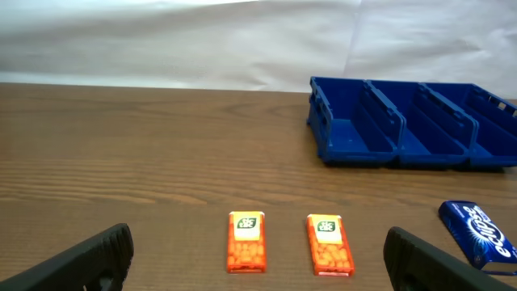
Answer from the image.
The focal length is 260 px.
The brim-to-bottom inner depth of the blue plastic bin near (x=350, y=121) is 8.0 cm.
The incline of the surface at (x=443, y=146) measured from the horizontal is 88°.
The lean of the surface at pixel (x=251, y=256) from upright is 81°.
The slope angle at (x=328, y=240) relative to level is 2°.
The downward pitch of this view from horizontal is 35°.
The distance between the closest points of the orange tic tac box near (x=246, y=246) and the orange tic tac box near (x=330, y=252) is 4.5 cm.
